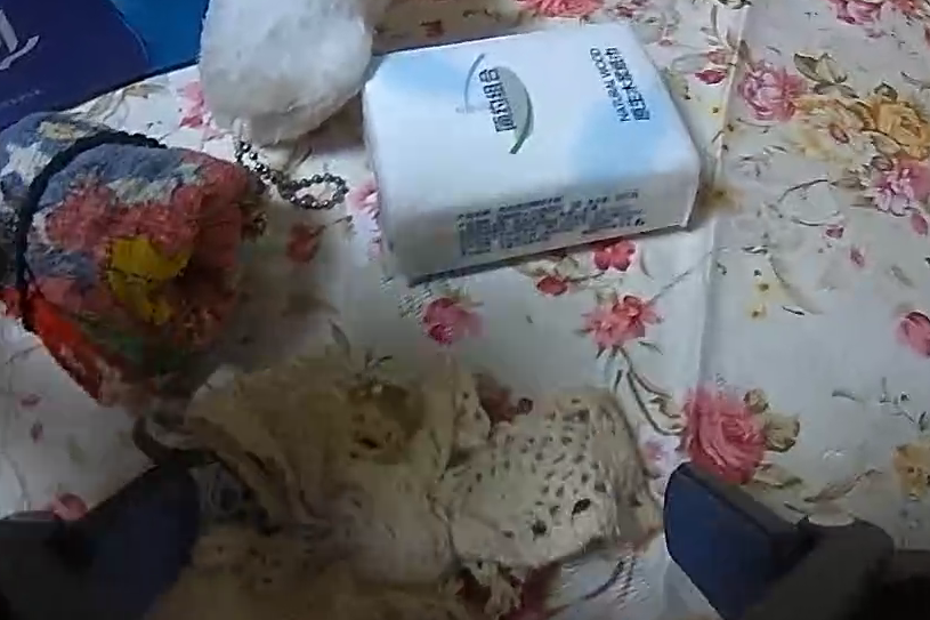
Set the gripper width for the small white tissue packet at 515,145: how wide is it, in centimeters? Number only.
7.1
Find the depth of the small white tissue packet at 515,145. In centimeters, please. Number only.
18.7
